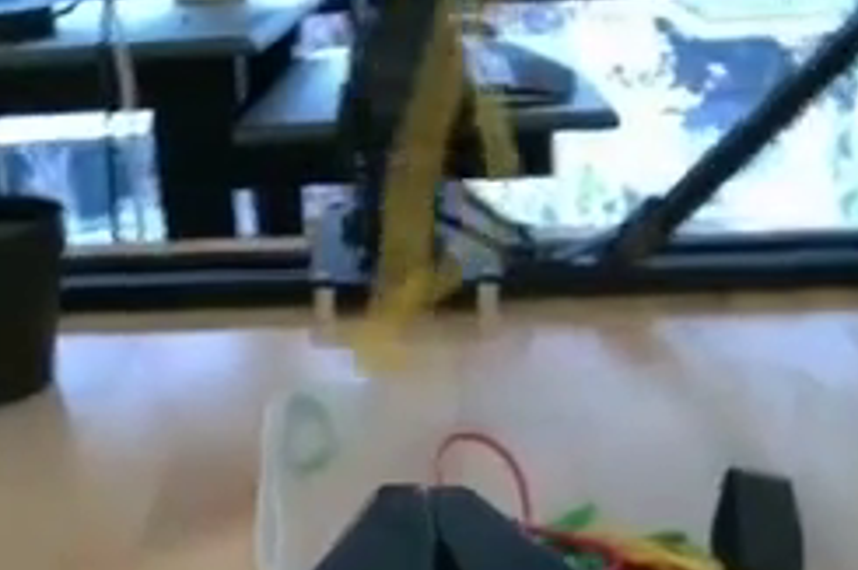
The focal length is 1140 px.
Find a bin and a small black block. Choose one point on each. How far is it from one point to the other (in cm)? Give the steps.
Bin: at (625, 456), depth ~ 52.9 cm
Small black block: at (758, 543), depth ~ 38.1 cm
Difference in the image plane ~ 1.6 cm
Depth difference = 52.9 - 38.1 = 14.8 cm
Straight-line distance = sqrt(difference in the image plane**2 + depth difference**2) = sqrt(1.6**2 + 14.8**2) = 14.9 cm
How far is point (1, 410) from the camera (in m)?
0.619
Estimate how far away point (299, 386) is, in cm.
62.4
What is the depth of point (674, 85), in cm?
273.1
